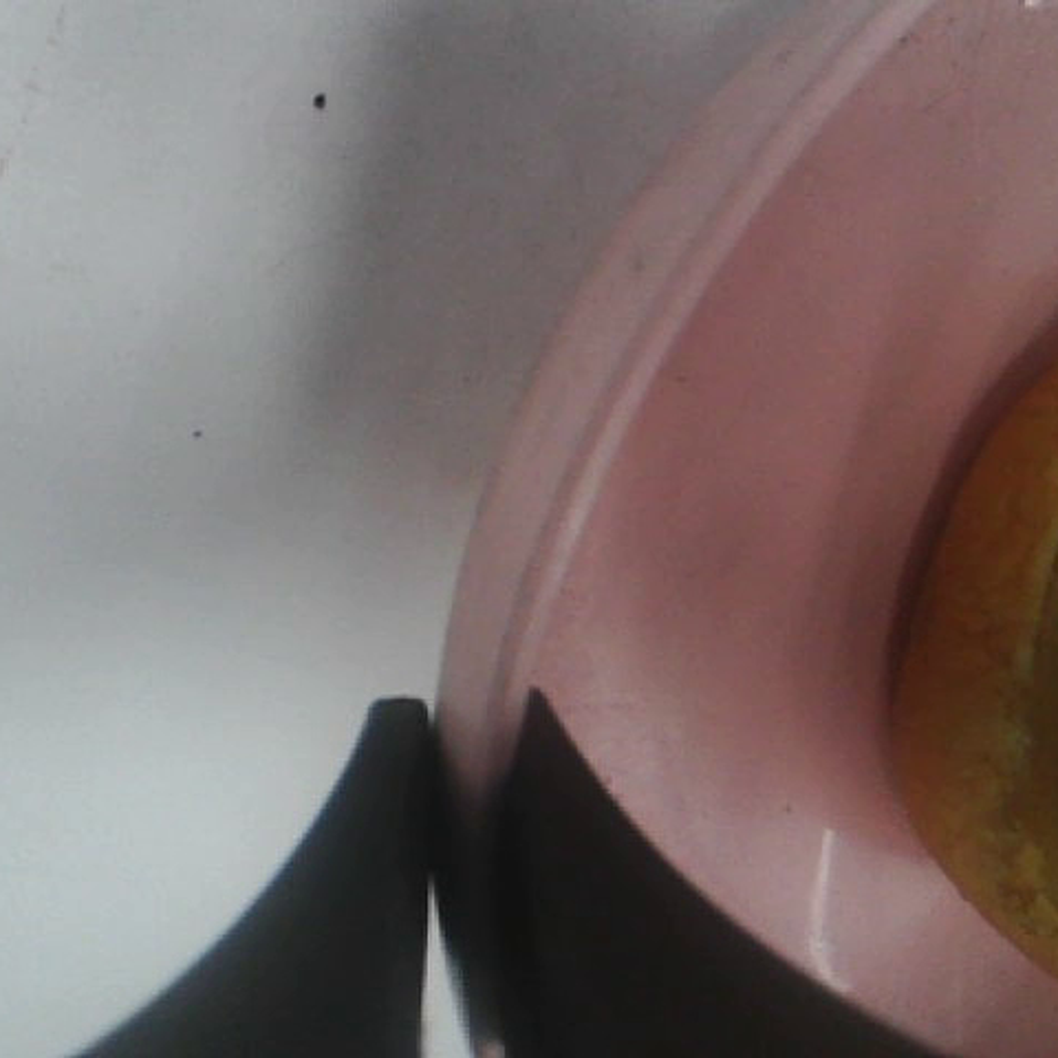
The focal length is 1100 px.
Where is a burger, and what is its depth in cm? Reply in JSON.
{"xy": [1030, 664], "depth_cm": 13.0}
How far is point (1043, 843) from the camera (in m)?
0.133
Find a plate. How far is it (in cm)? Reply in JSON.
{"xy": [699, 488], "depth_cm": 12.9}
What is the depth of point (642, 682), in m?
0.130
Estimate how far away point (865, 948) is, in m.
0.148
